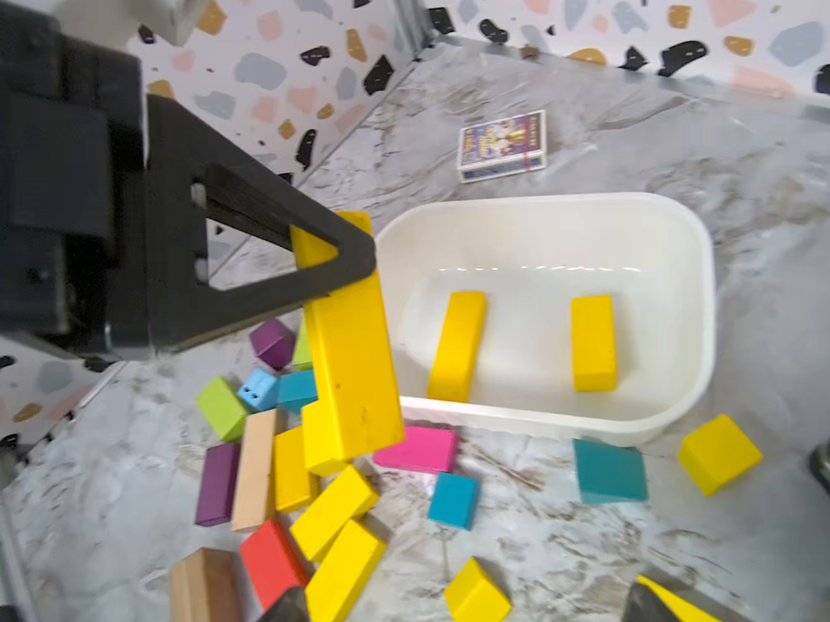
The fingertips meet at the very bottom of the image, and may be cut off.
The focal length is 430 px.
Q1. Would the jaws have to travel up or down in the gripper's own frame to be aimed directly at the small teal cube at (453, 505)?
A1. Down

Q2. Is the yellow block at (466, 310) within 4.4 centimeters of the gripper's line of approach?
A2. Yes

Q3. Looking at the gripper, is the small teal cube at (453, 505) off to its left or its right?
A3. Left

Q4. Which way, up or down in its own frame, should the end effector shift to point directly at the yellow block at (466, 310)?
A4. Down

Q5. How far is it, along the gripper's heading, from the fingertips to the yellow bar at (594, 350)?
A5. Roughly 200 millimeters

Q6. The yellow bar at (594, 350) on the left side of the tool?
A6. No

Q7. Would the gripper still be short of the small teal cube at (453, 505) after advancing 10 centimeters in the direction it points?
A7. Yes

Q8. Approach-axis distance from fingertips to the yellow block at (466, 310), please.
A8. Roughly 266 millimeters

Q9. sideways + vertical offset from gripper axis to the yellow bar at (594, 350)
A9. 83 millimeters to the right, 34 millimeters down

